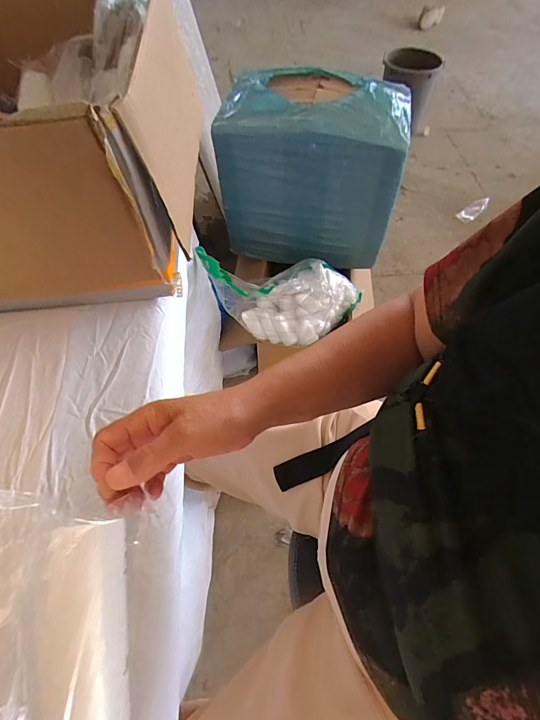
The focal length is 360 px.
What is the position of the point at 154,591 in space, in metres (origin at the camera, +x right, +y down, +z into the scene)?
(-0.101, 0.203, 0.317)

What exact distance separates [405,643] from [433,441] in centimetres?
11.9

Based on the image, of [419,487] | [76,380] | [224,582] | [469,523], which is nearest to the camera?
[469,523]

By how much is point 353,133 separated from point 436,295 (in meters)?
0.621

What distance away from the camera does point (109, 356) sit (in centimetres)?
42.2

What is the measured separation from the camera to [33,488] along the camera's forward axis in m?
0.341

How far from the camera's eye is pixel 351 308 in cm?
95.8

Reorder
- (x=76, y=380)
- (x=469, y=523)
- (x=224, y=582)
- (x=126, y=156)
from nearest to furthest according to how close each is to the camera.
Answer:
(x=469, y=523)
(x=126, y=156)
(x=76, y=380)
(x=224, y=582)

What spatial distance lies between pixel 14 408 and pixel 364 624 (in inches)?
15.56

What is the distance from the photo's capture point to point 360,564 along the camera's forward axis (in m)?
0.310

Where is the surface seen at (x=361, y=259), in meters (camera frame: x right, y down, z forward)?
(0.256, -0.280, 1.014)

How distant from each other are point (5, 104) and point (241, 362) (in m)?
0.726

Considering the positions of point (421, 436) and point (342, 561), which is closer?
point (421, 436)

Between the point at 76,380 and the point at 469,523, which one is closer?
the point at 469,523

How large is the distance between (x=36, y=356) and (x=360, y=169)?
0.720 m

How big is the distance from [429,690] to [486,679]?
0.037m

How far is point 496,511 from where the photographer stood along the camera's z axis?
18.9 centimetres

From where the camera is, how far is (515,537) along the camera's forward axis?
0.597 feet

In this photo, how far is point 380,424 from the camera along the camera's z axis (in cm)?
27.4

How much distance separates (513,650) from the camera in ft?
0.555

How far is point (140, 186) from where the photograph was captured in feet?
1.119

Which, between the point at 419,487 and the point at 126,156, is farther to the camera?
the point at 126,156

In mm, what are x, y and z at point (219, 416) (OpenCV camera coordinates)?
(-37, 42, 268)
